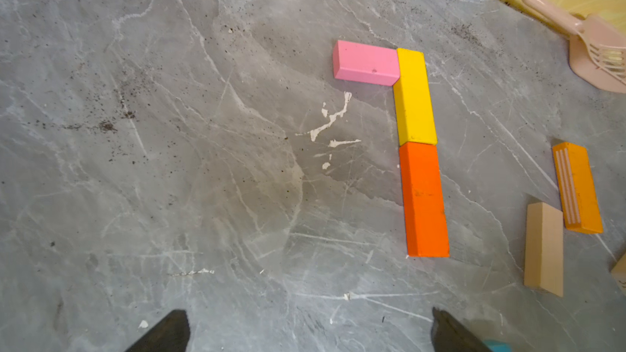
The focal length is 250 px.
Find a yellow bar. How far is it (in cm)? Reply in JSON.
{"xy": [411, 89], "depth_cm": 23.2}
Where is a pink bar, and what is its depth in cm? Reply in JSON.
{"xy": [363, 63], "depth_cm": 22.5}
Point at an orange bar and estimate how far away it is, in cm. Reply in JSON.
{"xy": [426, 223], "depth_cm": 20.0}
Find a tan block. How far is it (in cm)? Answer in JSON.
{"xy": [545, 218], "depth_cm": 23.3}
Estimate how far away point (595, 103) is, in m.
0.323
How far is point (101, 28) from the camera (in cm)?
18.9
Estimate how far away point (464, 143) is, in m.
0.250
